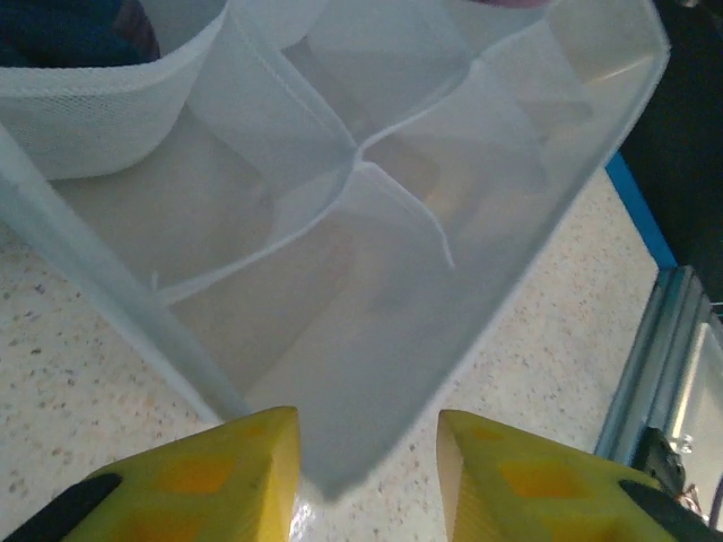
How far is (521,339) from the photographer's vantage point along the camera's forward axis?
0.32 m

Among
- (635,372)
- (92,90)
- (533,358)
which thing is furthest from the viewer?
(635,372)

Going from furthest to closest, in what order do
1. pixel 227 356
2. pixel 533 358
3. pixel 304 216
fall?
pixel 533 358, pixel 304 216, pixel 227 356

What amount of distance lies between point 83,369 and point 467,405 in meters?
0.21

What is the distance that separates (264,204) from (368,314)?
0.242 ft

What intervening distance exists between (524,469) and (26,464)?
173 mm

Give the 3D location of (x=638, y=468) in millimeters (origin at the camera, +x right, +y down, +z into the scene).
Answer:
(241, 172, 378)

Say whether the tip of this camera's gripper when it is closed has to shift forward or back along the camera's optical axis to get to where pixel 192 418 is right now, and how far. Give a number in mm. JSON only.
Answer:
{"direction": "forward", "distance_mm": 95}

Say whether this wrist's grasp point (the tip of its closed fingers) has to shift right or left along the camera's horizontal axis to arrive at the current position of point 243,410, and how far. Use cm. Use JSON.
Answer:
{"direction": "left", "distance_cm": 2.9}

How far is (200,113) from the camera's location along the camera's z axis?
0.643 ft

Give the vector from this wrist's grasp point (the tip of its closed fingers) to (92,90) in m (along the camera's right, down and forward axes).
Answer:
(-0.069, -0.079, 0.016)

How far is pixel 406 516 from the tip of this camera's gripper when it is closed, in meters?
0.18

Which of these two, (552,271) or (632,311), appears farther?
(632,311)

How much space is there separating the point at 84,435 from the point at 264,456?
5.40 inches

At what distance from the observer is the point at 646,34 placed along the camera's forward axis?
0.27m

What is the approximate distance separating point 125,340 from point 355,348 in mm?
98

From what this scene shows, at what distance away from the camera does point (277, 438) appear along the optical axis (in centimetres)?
7.5

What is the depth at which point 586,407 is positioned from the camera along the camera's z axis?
356mm

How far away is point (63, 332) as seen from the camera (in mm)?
167

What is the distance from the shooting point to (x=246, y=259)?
0.649 ft

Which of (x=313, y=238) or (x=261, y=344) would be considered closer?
(x=261, y=344)

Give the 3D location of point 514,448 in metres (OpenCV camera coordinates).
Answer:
(0.025, 0.029, 0.071)

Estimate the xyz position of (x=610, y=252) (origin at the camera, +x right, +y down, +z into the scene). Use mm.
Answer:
(237, -17, 415)

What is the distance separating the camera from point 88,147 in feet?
0.46

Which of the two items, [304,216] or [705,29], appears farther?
[705,29]

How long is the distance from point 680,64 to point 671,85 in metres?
0.02

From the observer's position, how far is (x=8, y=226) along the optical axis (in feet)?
0.53
